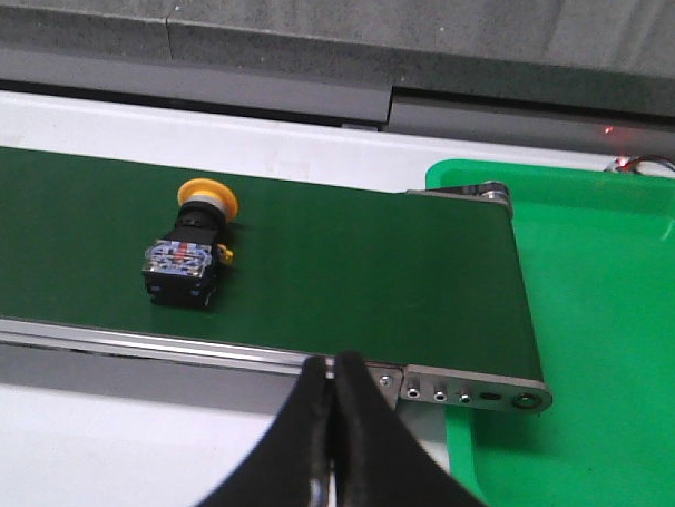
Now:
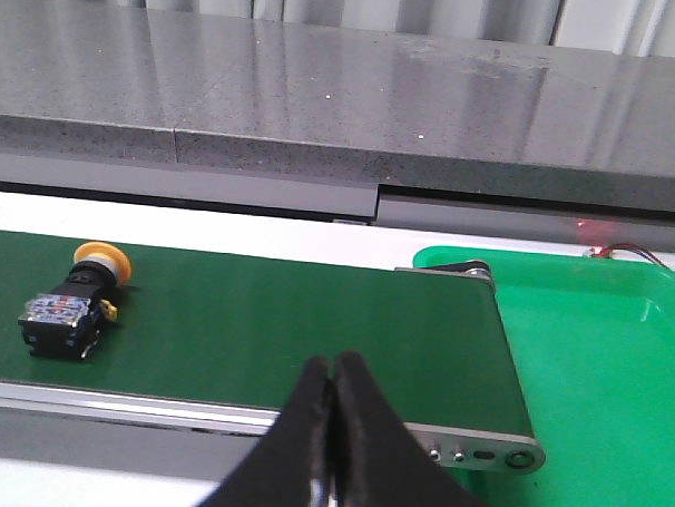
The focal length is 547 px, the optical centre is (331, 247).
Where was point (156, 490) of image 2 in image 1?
[162, 416]
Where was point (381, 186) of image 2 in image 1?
[395, 88]
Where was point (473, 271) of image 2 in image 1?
[490, 194]
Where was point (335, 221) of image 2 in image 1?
[344, 126]
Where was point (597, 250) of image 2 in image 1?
[623, 161]
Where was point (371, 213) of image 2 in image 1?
[383, 117]
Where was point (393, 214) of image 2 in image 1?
[408, 119]
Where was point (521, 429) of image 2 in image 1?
[530, 372]
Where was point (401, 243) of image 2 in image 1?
[415, 153]
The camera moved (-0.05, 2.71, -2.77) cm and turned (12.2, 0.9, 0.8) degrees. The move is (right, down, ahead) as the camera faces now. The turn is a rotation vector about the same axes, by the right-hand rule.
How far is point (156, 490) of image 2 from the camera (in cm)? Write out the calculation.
Same point in image 1: (162, 416)
Lens distortion: small
Corrected for the turn = (162, 416) rotated by (-12.2, -0.9, -0.8) degrees = (139, 559)
Disparity in y = 559 - 490 = 69 px
Pixels from centre = 559 - 247 = 312 px
Depth = (focal length * move down - pixels from centre * move ahead) / disparity = (547 * 2.71 - 312 * (-2.77)) / 69 = (1482.37 - (-864.24)) / 69 = 2346.61 / 69 = 34.0 cm
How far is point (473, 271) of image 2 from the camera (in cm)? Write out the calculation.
Same point in image 1: (490, 194)
Lens distortion: small
Corrected for the turn = (490, 194) rotated by (-12.2, -0.9, -0.8) degrees = (481, 309)
Disparity in y = 309 - 271 = 38 px
Pixels from centre = 309 - 247 = 62 px
Depth = (focal length * move down - pixels from centre * move ahead) / disparity = (547 * 2.71 - 62 * (-2.77)) / 38 = (1482.37 - (-171.74)) / 38 = 1654.11 / 38 = 43.5 cm
